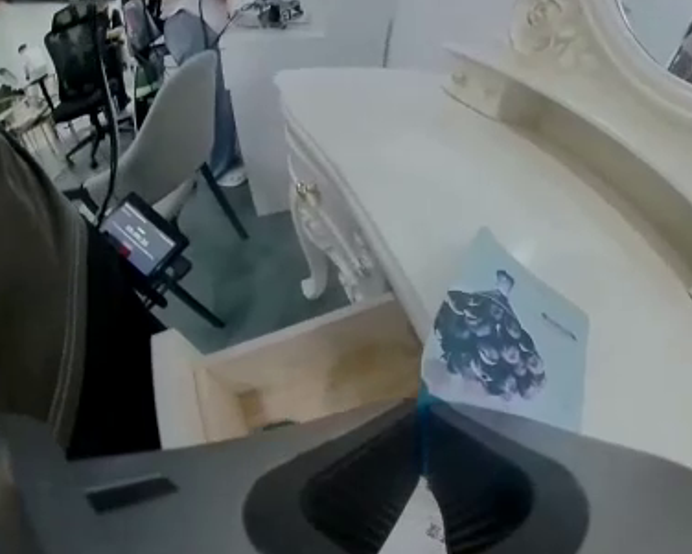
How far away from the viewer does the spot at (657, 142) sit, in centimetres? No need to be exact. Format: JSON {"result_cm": 20}
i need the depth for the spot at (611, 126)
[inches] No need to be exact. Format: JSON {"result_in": 8}
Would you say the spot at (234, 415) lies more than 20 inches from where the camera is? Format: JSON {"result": false}
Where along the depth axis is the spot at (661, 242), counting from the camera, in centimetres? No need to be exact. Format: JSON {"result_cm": 21}
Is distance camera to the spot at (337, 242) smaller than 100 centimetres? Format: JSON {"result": true}
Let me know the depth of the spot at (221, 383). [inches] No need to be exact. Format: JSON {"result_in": 10}
